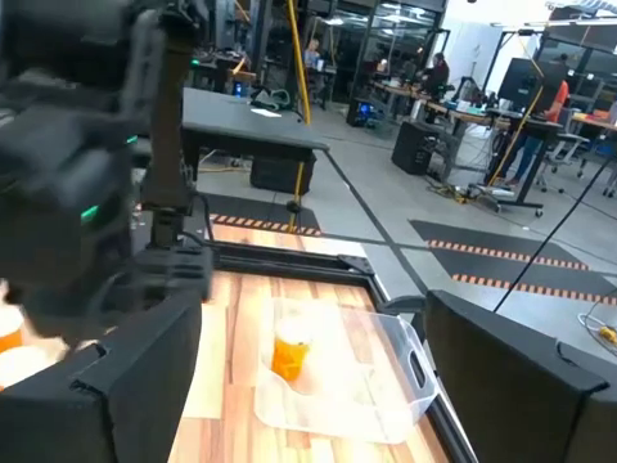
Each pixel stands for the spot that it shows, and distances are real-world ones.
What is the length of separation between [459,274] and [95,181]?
290.3 centimetres

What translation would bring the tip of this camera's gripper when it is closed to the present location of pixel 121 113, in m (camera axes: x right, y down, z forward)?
(-0.106, -0.084, 0.112)

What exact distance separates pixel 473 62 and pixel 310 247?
5.19m

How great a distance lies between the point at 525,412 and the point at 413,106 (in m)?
5.59

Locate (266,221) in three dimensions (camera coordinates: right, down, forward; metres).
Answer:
(-0.298, -0.067, 2.897)

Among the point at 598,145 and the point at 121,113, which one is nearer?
the point at 121,113

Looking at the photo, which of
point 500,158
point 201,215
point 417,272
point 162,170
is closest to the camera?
point 162,170

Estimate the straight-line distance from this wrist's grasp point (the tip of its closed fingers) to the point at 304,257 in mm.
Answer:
675

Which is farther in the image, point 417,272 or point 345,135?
point 345,135

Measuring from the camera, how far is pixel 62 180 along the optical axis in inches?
7.21

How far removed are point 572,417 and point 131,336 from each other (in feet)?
0.24

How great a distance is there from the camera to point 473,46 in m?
5.13

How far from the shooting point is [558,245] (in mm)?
3808

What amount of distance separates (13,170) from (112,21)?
0.10 meters

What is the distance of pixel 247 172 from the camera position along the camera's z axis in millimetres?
3767

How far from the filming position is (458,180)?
4804 millimetres

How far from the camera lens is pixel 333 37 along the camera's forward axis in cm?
537.5

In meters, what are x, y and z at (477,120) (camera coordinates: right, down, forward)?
(1.630, -1.079, 4.157)

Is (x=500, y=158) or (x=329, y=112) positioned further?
(x=329, y=112)

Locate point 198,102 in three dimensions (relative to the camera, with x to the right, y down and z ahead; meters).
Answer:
(-0.352, -0.412, 1.305)

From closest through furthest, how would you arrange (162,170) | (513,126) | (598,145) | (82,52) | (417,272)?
(82,52) < (162,170) < (417,272) < (513,126) < (598,145)

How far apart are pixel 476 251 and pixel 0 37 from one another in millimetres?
3428

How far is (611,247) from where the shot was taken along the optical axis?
12.966 ft

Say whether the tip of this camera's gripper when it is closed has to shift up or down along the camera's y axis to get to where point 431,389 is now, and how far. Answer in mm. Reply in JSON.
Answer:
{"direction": "down", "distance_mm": 154}

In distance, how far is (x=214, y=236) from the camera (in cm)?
80.5

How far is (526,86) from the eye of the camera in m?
3.81

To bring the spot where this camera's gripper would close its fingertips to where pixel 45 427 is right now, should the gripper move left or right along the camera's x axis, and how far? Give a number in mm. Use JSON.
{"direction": "left", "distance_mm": 31}
